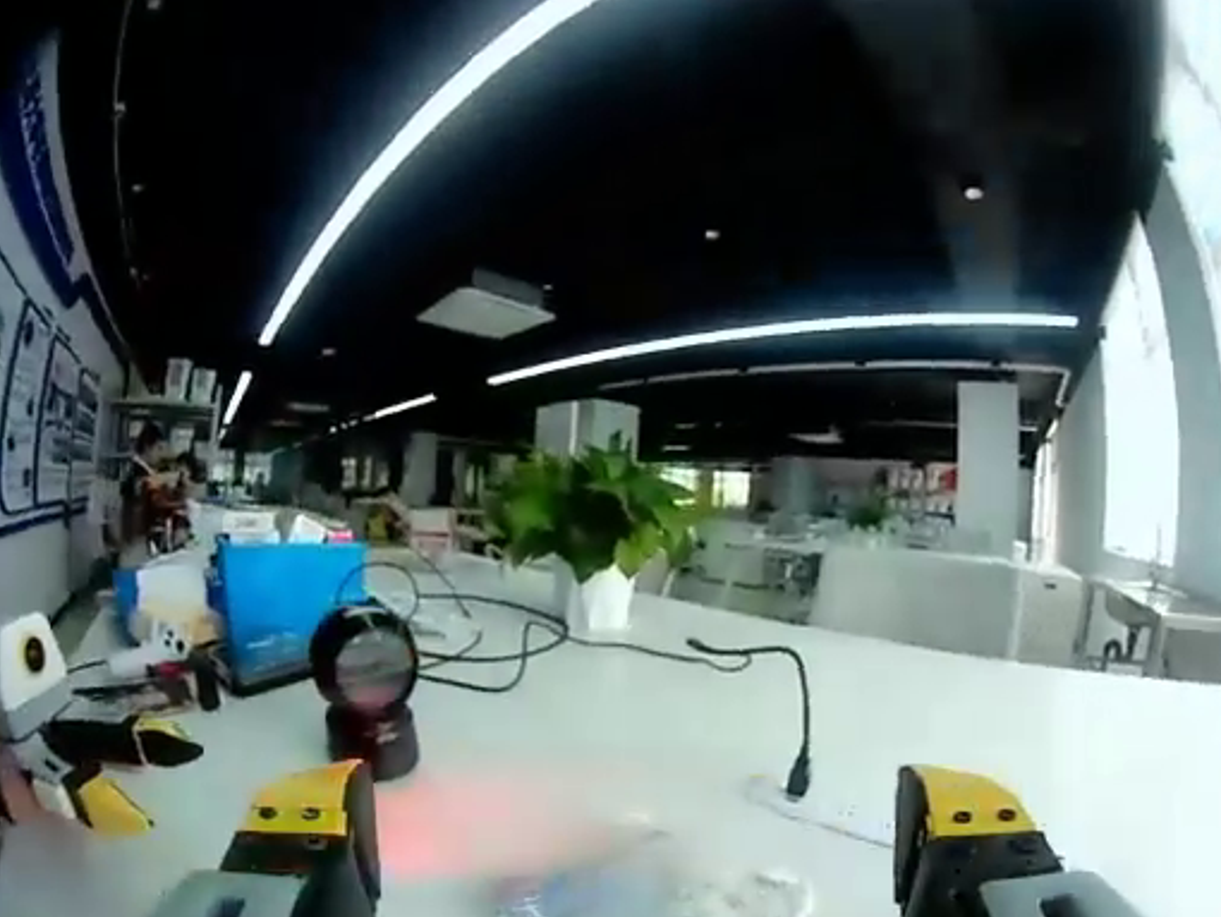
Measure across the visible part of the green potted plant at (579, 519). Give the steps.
Physical span ≈ 25.1 cm
Edges: (516, 470), (640, 567)
Apparent span = √((640 - 516)² + (567 - 470)²) = 157 px
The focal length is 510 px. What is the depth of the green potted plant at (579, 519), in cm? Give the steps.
Depth = focal length · physical span / apparent span = 510 · 25.1 / 157 = 81.5 cm
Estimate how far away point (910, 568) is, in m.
0.930
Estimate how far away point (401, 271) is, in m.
3.302
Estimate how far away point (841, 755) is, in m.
0.429
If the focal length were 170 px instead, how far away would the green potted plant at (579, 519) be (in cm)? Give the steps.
Depth = focal length · physical span / apparent span = 170 · 25.1 / 157 = 27.2 cm
